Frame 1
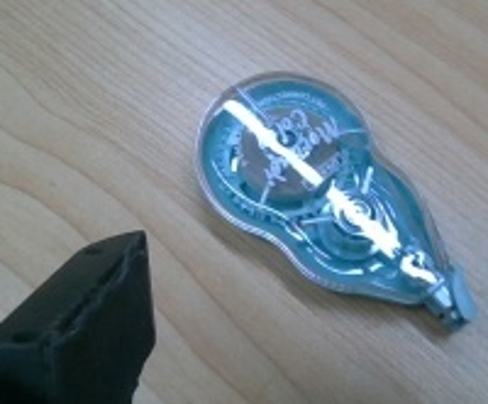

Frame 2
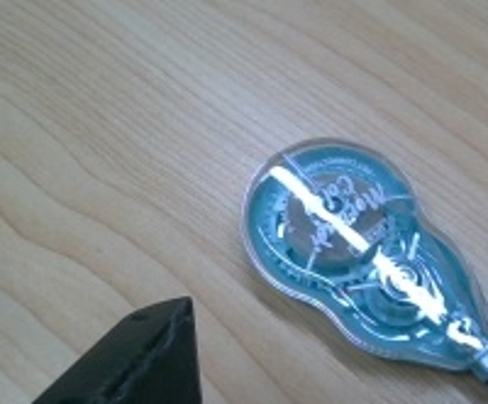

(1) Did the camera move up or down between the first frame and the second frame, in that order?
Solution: Up
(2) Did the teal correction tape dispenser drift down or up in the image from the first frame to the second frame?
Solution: Down
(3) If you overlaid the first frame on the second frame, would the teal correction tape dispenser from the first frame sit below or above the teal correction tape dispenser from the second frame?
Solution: Above
